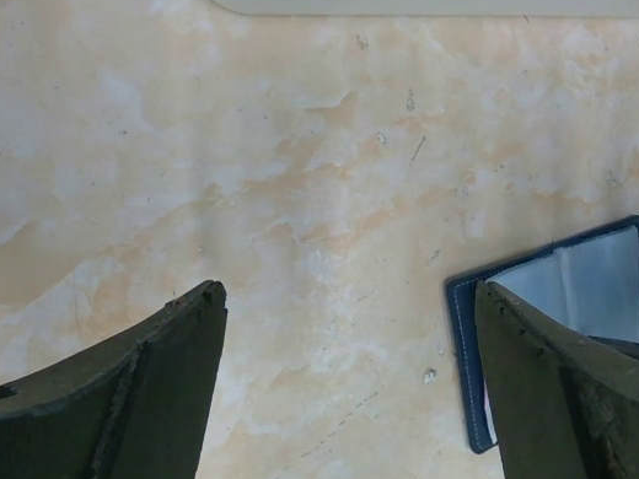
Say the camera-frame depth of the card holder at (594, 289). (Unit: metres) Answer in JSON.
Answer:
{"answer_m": 0.312}
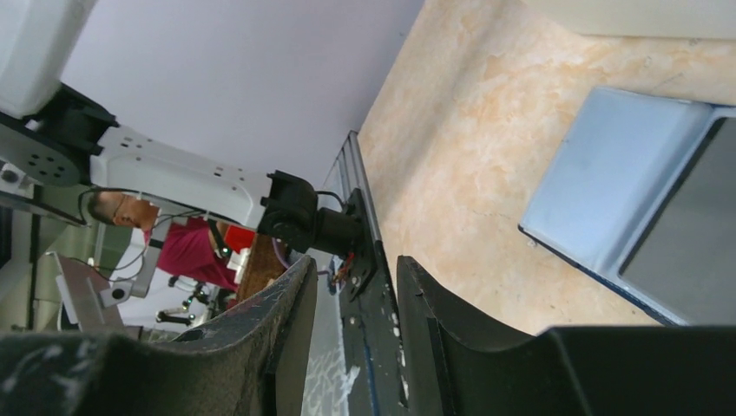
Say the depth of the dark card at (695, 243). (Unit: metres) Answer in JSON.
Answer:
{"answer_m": 0.161}
